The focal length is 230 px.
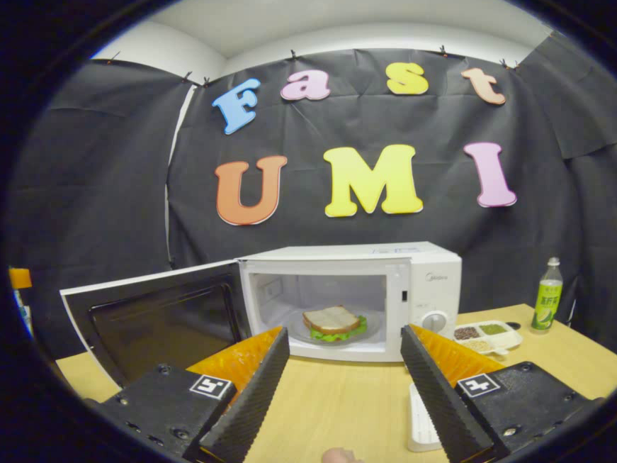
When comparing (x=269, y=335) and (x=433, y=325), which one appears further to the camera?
(x=433, y=325)

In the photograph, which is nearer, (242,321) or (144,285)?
(144,285)

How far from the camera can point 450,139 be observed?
700mm

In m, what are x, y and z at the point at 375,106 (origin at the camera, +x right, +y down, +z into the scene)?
(0.267, -0.622, 0.812)

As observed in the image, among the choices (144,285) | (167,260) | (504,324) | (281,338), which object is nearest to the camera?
(281,338)

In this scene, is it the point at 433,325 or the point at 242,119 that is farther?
the point at 242,119

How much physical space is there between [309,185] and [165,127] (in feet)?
2.608

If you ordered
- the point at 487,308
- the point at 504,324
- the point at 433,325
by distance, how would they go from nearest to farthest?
the point at 433,325
the point at 504,324
the point at 487,308

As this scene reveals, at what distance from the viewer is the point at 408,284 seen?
1.118 feet

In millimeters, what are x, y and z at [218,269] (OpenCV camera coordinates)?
(-179, 83, 418)

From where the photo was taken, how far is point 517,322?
37.3 cm

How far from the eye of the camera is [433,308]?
0.303 m

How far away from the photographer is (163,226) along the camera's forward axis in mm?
822

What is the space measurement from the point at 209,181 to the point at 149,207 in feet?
0.974

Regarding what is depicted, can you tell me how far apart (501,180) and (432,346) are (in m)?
0.894

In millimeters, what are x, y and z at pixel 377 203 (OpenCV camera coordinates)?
(249, -115, 785)

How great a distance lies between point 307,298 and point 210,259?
462mm

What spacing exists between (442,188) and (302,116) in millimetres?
671

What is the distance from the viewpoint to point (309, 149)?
86.5 cm

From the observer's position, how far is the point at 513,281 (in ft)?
1.892

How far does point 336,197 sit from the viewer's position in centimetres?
82.9

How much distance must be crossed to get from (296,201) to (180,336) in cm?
66.8

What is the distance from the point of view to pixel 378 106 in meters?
0.808
